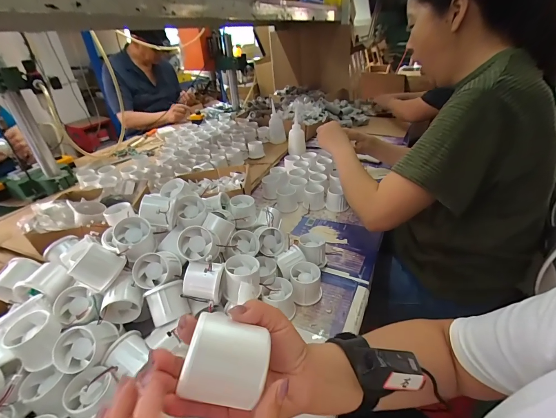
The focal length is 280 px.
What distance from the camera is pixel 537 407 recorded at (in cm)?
19.7

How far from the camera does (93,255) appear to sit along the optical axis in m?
0.387

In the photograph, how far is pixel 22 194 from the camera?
2.946ft

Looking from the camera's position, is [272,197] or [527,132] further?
[272,197]

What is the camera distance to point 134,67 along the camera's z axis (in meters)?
1.687

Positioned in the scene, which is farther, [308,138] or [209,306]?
[308,138]

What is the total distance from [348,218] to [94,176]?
76.1 cm

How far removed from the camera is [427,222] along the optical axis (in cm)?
62.7

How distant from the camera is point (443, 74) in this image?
615 mm

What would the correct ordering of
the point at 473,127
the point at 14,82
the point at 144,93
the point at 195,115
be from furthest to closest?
the point at 144,93, the point at 195,115, the point at 14,82, the point at 473,127

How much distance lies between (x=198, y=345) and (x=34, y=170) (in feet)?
3.394

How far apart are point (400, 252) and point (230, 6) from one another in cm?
77.8

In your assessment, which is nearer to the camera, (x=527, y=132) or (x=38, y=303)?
(x=38, y=303)

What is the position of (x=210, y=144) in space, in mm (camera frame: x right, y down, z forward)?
(-256, -242, 1079)

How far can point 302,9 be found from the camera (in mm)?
1120

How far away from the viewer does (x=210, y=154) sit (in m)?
0.985

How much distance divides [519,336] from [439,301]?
431 mm

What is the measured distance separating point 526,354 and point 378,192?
1.089 feet

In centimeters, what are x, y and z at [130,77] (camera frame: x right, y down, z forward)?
(-86.0, -76.5, 165.5)

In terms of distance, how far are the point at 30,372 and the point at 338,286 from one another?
0.448 metres

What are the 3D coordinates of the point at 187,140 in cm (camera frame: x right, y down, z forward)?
(-35.5, -27.0, 112.4)

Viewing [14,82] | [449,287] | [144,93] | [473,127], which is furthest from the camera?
[144,93]

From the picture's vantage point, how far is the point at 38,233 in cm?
58.0
